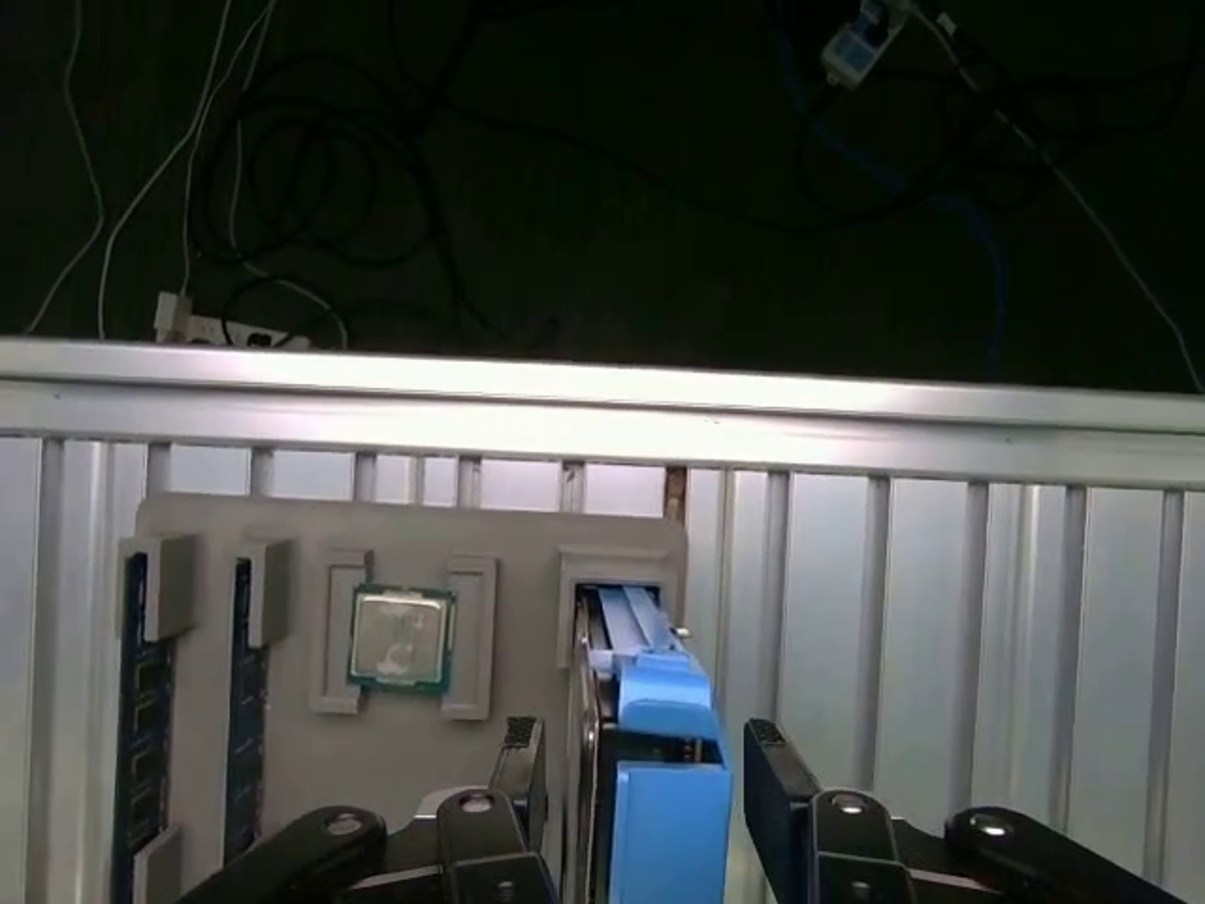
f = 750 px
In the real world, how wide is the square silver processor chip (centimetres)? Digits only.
3.4
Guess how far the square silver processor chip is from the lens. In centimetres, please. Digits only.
26.4
